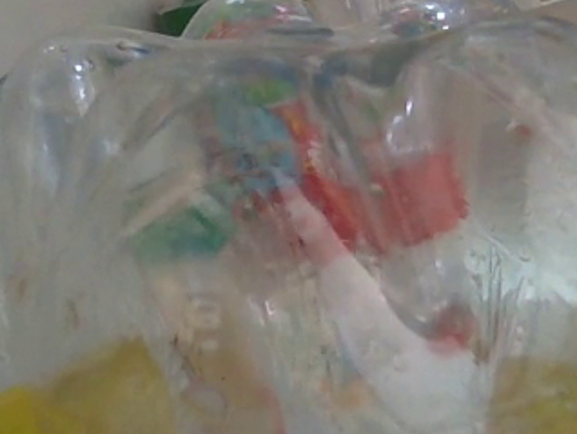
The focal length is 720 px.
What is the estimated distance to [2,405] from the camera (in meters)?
0.08

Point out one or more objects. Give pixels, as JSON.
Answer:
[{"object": "clear bottle", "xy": [322, 222]}]

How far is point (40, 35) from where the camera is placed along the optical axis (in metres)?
0.25

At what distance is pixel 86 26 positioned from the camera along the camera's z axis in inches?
10.45

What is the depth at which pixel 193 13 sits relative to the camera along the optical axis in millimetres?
261

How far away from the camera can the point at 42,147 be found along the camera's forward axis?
0.617 ft

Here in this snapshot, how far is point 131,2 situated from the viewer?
28.2 centimetres

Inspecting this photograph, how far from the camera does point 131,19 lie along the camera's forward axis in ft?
0.93
